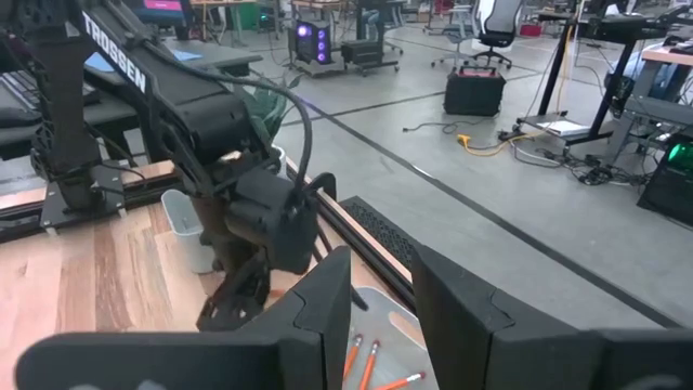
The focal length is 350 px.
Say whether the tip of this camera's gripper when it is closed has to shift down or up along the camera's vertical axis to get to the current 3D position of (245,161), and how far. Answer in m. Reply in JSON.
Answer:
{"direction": "up", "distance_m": 0.050}

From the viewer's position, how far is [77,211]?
61.1cm

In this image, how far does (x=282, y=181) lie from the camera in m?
0.303

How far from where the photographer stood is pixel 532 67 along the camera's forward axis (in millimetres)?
5125

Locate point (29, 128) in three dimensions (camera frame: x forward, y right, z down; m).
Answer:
(0.816, -0.743, -0.160)

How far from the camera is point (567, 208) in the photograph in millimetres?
2182

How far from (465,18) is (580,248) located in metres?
4.934

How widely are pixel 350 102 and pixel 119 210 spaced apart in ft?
11.450

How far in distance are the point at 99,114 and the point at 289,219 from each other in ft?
2.941

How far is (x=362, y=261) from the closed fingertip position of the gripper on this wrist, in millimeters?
444

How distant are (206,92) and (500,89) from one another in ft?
11.734

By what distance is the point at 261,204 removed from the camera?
0.295 metres

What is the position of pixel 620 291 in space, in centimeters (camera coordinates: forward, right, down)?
(160.5, 126.0, 43.7)

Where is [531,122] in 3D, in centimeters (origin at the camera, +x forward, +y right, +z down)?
(304.7, 159.8, -64.3)

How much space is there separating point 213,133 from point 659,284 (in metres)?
2.134

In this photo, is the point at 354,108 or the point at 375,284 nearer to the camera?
the point at 375,284

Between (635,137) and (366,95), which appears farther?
(366,95)

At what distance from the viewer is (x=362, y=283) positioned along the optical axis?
20.04 inches

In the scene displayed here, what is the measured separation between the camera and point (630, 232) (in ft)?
6.503

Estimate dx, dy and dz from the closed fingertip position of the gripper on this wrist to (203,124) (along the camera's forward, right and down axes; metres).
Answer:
(0.180, -0.130, -0.079)

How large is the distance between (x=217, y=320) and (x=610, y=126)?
3.526 meters

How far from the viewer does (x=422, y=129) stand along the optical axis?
3.259 m

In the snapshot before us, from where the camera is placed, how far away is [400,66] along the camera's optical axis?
5.286 metres

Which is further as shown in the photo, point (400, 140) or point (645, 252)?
point (400, 140)

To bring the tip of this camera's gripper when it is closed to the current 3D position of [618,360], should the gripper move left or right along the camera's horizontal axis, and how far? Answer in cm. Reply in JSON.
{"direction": "right", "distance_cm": 1.7}

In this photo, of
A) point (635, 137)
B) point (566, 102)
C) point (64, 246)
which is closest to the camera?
point (64, 246)

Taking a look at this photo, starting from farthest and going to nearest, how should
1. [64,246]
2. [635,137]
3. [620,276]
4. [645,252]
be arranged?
[635,137]
[645,252]
[620,276]
[64,246]
